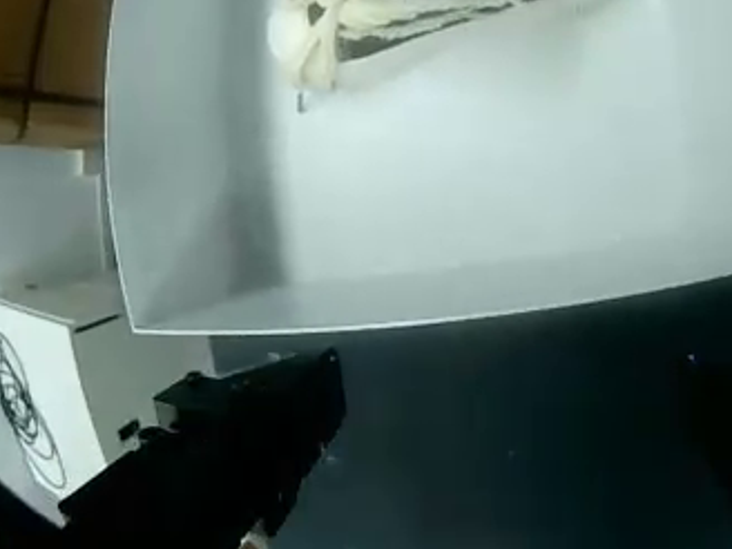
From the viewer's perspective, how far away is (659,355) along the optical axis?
314 mm

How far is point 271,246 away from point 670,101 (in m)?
0.334

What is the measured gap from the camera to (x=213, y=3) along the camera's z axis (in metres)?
0.323

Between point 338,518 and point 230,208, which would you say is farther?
point 338,518

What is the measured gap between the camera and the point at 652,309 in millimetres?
309

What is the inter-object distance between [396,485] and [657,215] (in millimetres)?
320

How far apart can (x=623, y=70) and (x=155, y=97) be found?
0.333 metres

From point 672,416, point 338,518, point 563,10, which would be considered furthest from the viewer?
point 338,518

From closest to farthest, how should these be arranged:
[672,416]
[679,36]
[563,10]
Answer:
[679,36], [563,10], [672,416]

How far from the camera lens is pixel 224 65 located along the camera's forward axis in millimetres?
359

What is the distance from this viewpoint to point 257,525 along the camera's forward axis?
0.081m

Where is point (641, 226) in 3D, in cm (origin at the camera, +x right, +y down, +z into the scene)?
(19.8, -3.1, 30.0)

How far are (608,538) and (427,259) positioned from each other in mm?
317

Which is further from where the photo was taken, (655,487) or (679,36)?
(655,487)

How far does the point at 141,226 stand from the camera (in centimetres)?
27.7

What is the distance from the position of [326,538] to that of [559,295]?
1.256 ft

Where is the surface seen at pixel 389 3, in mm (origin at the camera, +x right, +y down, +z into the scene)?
(5, -154, 242)

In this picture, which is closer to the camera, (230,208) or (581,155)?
(581,155)

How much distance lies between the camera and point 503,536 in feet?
1.266

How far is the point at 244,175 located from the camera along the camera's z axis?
38.3 centimetres

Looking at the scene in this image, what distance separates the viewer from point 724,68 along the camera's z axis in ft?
0.646

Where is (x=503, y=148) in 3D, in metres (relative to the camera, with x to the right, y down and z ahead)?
(0.097, -0.090, 0.319)

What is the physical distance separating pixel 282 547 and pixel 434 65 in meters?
0.506
